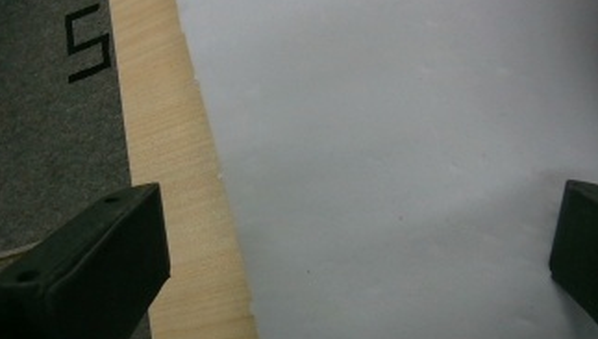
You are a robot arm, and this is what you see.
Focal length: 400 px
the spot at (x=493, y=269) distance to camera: 0.093m
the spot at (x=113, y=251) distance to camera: 0.071m
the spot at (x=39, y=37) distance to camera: 1.063m
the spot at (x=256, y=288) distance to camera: 0.108m
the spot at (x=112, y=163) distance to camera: 0.910m
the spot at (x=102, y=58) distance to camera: 0.989m
